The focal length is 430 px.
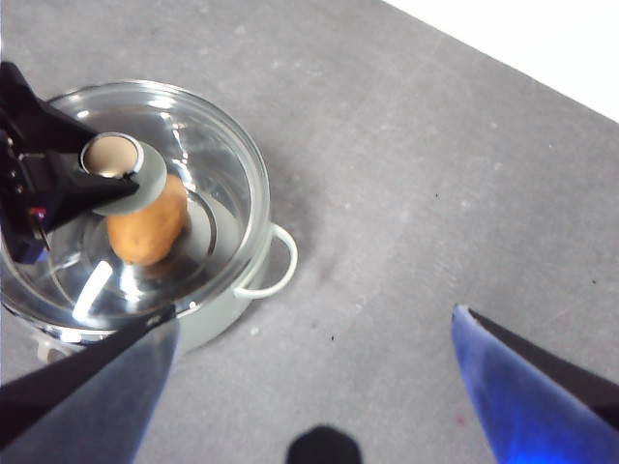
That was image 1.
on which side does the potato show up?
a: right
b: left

b

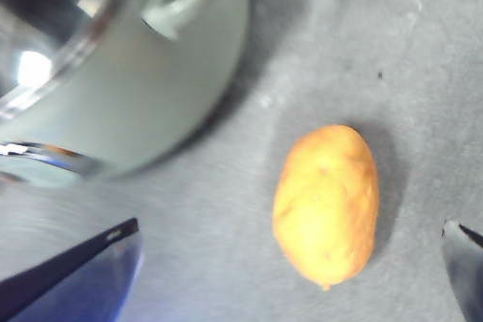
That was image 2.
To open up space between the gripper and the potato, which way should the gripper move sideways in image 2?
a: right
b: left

b

